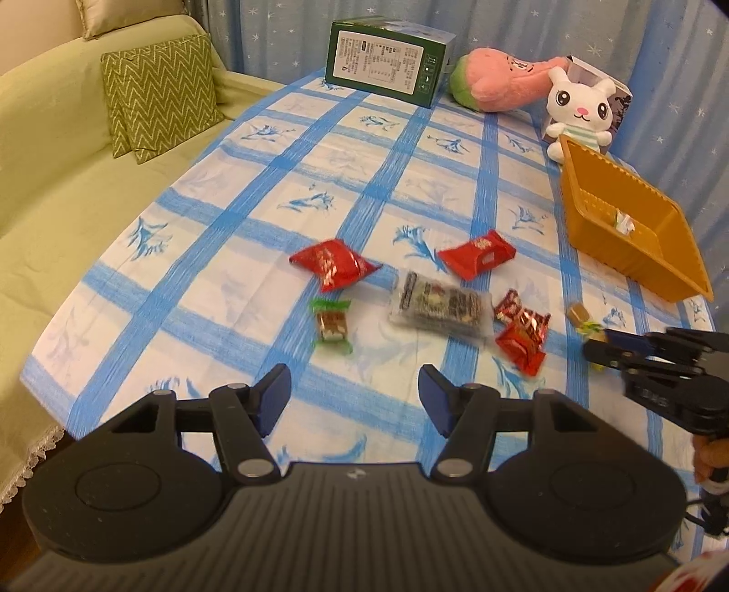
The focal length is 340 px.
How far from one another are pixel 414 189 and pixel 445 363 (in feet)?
0.696

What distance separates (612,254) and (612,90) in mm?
346

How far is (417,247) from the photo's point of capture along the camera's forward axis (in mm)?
319

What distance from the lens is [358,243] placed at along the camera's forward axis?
1.019 feet

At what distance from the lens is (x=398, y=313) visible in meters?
0.252

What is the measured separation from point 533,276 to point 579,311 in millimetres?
62

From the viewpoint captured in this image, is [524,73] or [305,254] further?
[524,73]

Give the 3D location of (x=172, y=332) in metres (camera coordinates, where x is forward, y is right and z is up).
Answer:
(0.233, -0.140, -0.034)

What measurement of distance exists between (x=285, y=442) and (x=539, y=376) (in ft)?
0.676

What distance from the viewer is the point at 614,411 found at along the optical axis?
0.755ft

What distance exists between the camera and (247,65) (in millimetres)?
1101

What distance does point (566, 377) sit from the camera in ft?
0.819

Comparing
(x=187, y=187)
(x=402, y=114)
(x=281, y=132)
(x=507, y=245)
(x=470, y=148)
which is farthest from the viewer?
(x=402, y=114)

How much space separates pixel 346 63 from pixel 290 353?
0.528m

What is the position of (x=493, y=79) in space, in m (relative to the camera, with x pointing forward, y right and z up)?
(0.487, 0.245, 0.371)

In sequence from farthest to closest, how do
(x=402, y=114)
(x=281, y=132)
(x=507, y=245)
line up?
(x=402, y=114), (x=281, y=132), (x=507, y=245)

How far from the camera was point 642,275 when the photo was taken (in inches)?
12.76

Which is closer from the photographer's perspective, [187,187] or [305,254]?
[305,254]

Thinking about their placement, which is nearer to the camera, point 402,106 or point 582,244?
point 582,244

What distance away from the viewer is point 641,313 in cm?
30.8

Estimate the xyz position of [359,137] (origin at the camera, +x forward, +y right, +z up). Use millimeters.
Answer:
(429, 5, 204)

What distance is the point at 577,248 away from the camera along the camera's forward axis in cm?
35.6

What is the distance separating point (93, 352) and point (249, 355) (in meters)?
0.135
